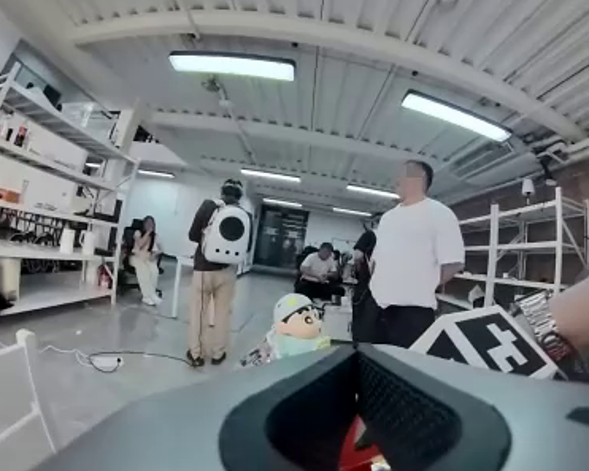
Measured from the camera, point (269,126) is 3.51 meters away.
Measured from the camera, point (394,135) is 3.06 meters away.
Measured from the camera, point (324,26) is 1.51 meters away.
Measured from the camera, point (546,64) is 1.01 meters away.
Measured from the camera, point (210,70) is 1.91 meters away.
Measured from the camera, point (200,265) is 2.14 meters away.
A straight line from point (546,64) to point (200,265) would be 3.52 meters long.
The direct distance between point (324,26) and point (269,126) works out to 2.08 meters.
